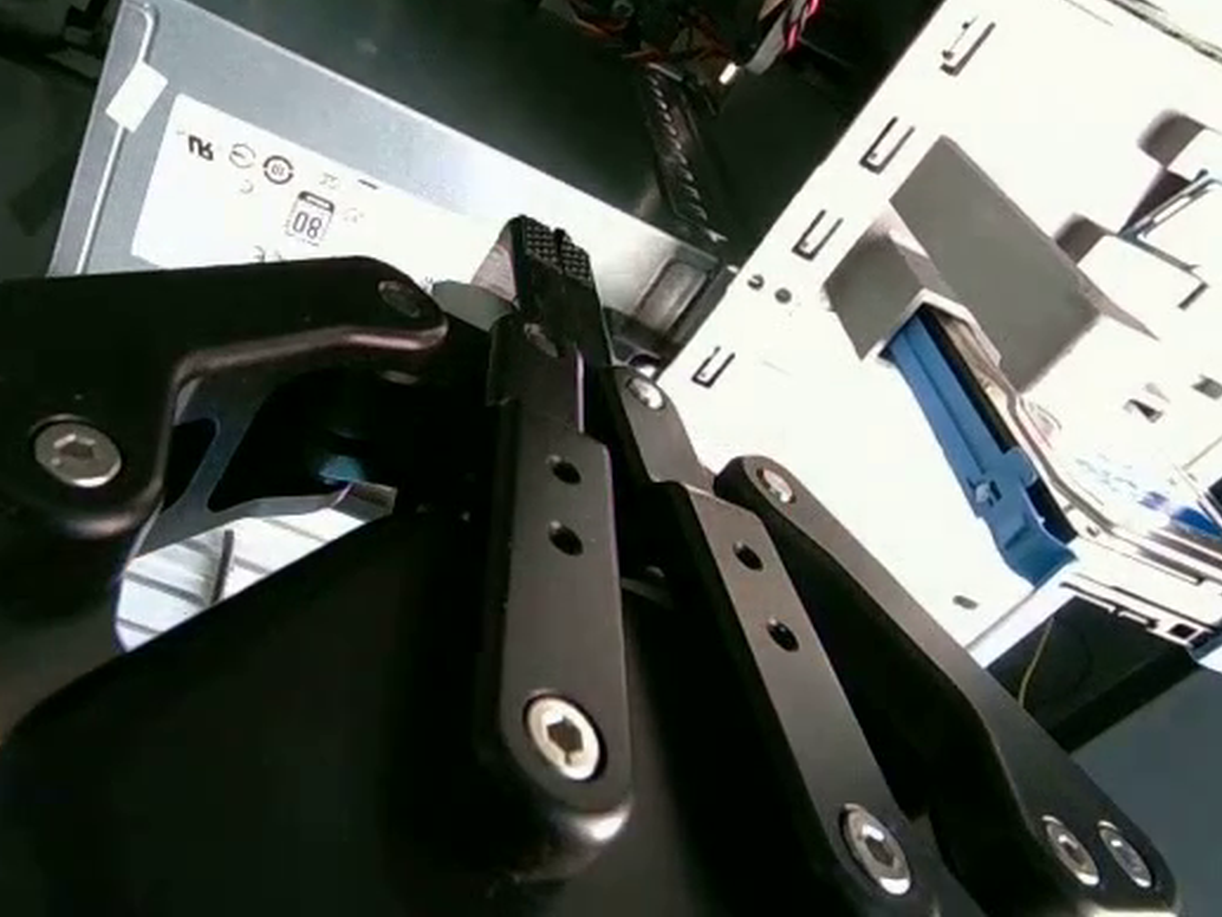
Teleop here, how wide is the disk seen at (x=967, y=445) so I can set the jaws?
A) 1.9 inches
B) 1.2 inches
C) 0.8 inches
C
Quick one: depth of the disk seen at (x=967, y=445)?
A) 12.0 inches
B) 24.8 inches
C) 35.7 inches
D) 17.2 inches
A
